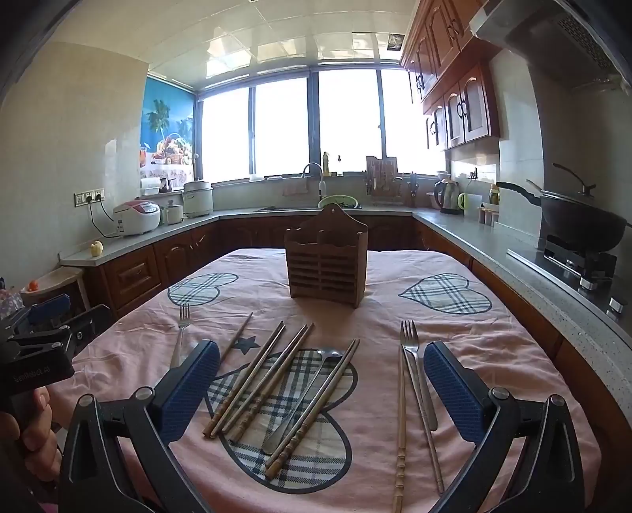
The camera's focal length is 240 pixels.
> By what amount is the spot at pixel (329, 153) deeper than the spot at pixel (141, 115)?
About 0.99 meters
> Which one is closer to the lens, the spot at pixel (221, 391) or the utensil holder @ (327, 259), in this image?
The spot at pixel (221, 391)
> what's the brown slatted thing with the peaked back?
It's a wooden utensil holder.
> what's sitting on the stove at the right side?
It's a dark wok with a lid on it.
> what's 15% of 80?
15% of 80 is 12.
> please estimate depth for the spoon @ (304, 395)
About 0.25 meters
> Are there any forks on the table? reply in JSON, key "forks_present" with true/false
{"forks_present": true}
